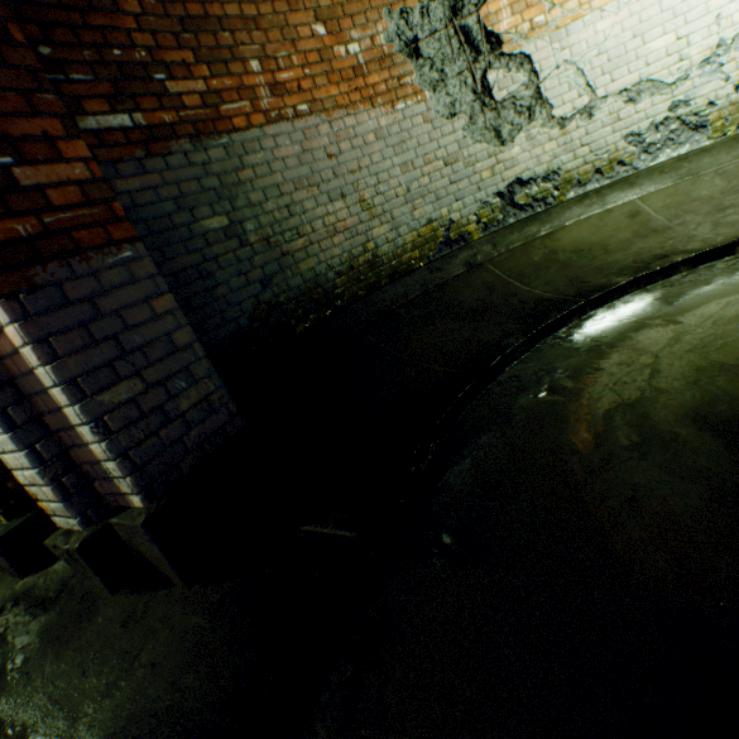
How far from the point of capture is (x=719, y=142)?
391 centimetres

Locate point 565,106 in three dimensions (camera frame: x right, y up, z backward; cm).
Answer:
(204, 275, -414)

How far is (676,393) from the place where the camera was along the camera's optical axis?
1986 mm

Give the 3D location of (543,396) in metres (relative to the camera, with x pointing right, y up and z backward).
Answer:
(1.06, -0.16, -2.44)

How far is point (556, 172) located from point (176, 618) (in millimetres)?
5039

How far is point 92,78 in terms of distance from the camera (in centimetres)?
250

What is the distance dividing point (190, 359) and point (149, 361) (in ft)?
0.68

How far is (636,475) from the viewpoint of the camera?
5.39ft

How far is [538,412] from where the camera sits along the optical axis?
2.31m

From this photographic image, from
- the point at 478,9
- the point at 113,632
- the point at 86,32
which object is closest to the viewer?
the point at 113,632

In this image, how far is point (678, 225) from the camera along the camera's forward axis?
12.3 ft

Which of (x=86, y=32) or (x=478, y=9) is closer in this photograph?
(x=86, y=32)

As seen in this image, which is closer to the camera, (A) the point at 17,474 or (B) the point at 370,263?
(A) the point at 17,474

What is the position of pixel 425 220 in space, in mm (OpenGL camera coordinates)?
(594, 1594, -4272)

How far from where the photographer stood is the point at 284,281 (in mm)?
3484

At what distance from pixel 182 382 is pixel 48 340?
1.88ft

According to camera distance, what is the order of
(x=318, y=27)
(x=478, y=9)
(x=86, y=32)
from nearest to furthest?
(x=86, y=32), (x=318, y=27), (x=478, y=9)

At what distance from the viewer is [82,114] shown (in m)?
2.45

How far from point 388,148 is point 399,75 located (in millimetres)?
674

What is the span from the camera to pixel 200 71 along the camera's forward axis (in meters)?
2.99

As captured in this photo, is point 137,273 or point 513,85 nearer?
point 137,273

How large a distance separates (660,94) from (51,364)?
5518mm

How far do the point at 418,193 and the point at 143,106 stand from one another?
252 centimetres
